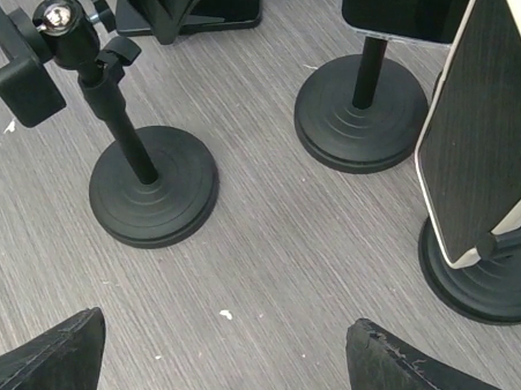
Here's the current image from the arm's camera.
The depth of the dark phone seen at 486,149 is 19.6 centimetres.
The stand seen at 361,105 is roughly 11.2 centimetres across.
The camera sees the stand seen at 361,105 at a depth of 41.2 centimetres.
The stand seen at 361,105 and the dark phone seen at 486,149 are 23.4 centimetres apart.
